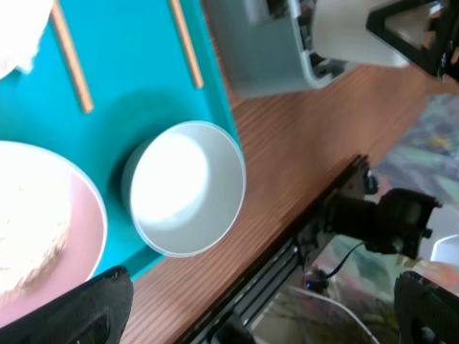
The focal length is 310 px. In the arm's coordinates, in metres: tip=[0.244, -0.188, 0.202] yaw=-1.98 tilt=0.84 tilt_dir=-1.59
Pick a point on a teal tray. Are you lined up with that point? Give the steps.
Teal tray: pixel (145, 96)
Where the gripper would land if lowered straight down: (87, 191)
Offset right in the image ≈ 0.068 m
Offset up in the image ≈ 0.070 m
Image right, in the arm's axes = (cos(yaw), sin(yaw)) = (cos(-1.98), sin(-1.98)) = (-0.398, -0.917)
Image up, in the arm's axes = (-sin(yaw), cos(yaw)) = (0.917, -0.398)
Move = offset right * image right + offset up * image up = 0.068 * (-0.398, -0.917) + 0.070 * (0.917, -0.398) = (0.037, -0.090) m
Target = tip + move = (0.244, -0.188) + (0.037, -0.090) = (0.281, -0.278) m
Length of the move = sqrt(0.037^2 + (-0.090)^2) = 0.097 m
Lined up (within 0.02 m)? 0.097 >= 0.02, so no
